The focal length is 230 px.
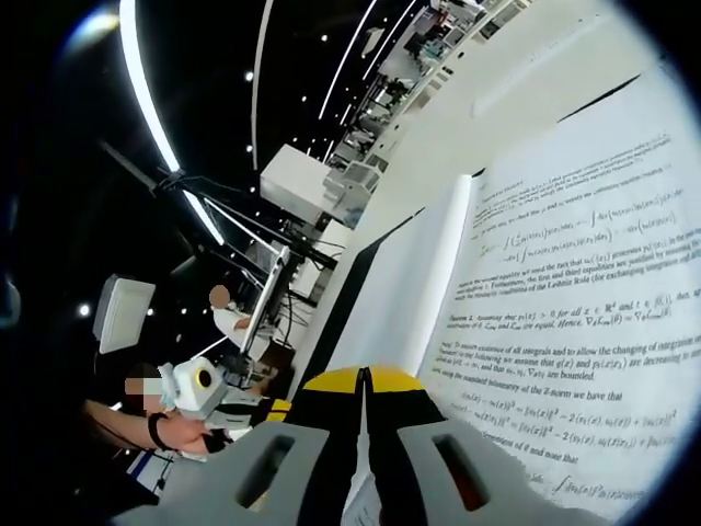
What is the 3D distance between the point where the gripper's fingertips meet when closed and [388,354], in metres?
0.026

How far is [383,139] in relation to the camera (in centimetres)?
249.8

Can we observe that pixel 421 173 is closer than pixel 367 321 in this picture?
No

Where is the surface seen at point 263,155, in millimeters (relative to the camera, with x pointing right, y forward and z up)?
(-1962, 4011, 2306)

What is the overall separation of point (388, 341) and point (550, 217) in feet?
0.415

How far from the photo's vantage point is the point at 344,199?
3.943 meters

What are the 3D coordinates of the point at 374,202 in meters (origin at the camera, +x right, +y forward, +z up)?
(0.036, 0.569, 0.168)

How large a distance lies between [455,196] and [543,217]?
0.301ft

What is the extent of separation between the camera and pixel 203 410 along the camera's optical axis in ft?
0.608

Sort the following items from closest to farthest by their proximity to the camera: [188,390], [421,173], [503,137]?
[503,137] < [188,390] < [421,173]

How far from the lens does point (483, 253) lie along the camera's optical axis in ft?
0.332

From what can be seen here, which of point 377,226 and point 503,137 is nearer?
point 503,137

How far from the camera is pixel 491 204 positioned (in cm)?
11.1

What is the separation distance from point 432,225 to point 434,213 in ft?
0.054

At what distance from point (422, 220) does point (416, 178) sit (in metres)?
0.151

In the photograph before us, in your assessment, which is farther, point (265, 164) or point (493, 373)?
point (265, 164)

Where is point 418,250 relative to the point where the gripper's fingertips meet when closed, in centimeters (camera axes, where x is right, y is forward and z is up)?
(4.5, 6.0, 7.6)

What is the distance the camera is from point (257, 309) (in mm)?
463

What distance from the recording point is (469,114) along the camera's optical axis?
0.805 ft

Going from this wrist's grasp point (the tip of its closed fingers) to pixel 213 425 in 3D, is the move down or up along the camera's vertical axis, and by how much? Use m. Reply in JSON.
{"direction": "down", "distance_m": 0.122}

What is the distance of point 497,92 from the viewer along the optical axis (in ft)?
0.605

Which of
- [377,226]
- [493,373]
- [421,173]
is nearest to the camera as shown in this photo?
[493,373]

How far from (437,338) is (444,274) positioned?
0.040 meters

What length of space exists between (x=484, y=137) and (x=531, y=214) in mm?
153

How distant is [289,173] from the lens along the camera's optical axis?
423.2 centimetres

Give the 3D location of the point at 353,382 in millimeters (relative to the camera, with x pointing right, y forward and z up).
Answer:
(-3, 90, -49)

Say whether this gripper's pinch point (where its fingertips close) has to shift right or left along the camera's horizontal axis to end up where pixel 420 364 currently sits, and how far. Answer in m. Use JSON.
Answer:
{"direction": "right", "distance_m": 0.027}
